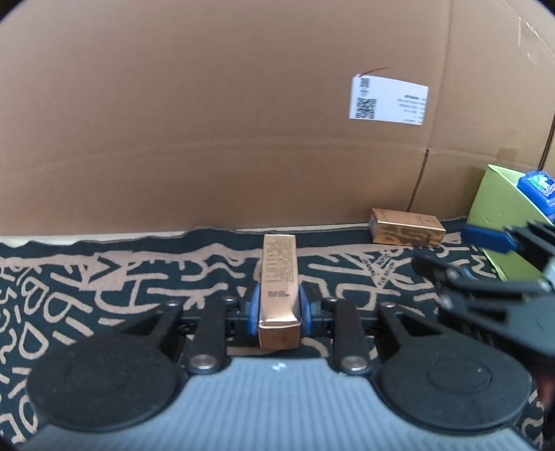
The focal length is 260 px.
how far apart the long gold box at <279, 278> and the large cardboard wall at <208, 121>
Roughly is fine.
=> Around 133 millimetres, point to point.
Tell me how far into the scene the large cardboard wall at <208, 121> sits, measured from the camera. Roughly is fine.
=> Roughly 187 millimetres from the viewpoint.
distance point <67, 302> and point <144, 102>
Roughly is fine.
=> Best guess: 175 millimetres.
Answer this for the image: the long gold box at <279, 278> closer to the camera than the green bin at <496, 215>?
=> yes
